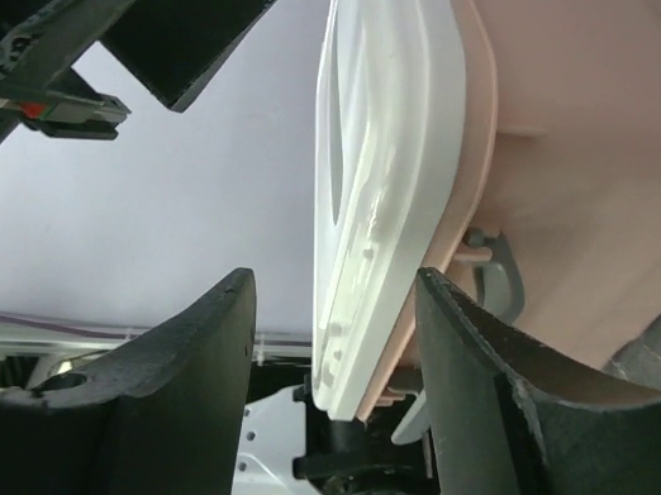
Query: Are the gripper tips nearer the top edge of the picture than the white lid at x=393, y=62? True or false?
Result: False.
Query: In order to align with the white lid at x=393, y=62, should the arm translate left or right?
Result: Going by the photo, right.
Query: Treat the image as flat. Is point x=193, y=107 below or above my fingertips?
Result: Point x=193, y=107 appears above the fingertips in the image.
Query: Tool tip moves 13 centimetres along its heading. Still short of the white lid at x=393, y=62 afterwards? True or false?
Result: false
